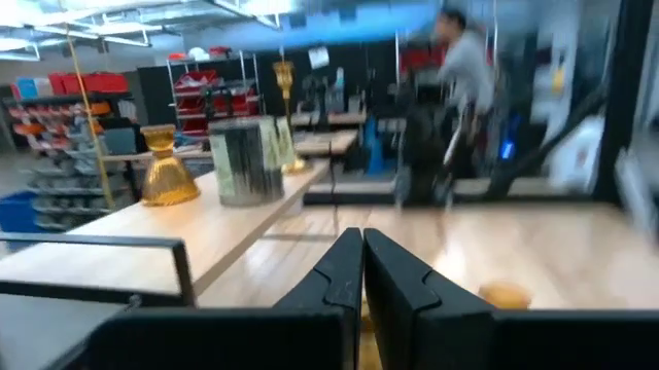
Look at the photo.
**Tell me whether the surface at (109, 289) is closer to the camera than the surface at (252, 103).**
yes

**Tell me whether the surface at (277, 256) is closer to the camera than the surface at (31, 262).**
no

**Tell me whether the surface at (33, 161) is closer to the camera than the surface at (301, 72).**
yes

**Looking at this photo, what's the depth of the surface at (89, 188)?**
Looks like 272 cm.

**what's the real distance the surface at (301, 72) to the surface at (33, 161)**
approx 325 cm

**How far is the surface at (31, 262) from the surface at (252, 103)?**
Around 535 cm.

